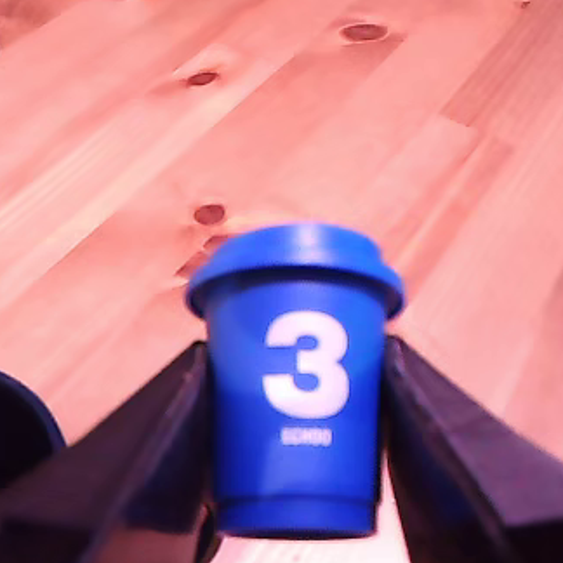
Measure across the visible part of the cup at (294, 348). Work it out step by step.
Real size ≈ 4.2 cm
Edge pixels: (294, 225), (294, 537)
Apparent size = 537 - 225 = 312 px
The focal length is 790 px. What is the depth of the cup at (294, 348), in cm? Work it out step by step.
Depth = focal length * real size / apparent size = 790 * 4.2 / 312 = 10.6 cm
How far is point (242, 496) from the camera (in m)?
0.11
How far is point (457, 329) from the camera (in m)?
0.33
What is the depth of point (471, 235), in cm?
37.0
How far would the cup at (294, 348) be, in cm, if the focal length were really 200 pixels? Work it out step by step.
Depth = focal length * real size / apparent size = 200 * 4.2 / 312 = 2.7 cm
